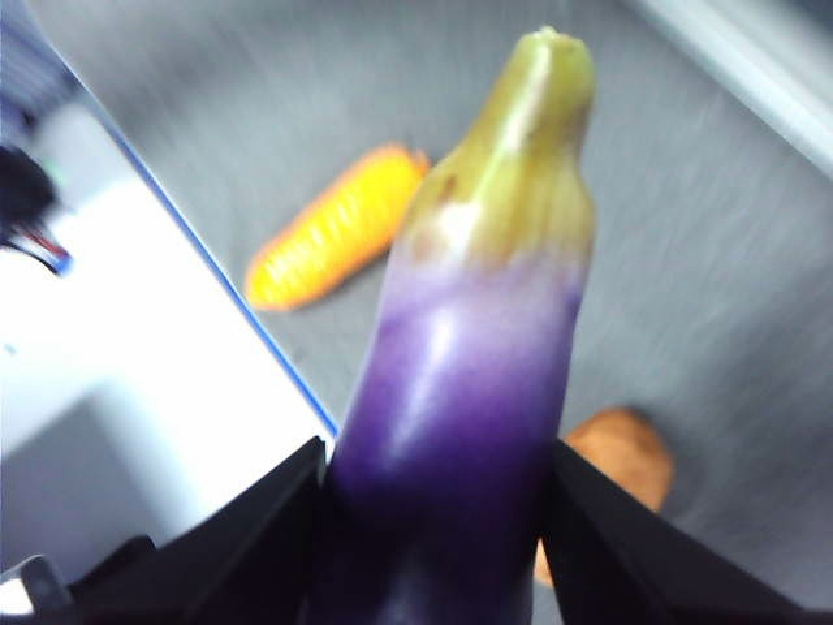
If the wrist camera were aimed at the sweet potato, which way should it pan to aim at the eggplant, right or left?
left
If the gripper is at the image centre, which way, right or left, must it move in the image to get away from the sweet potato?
left
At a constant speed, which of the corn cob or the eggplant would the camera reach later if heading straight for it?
the corn cob
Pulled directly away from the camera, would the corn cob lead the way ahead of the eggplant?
yes
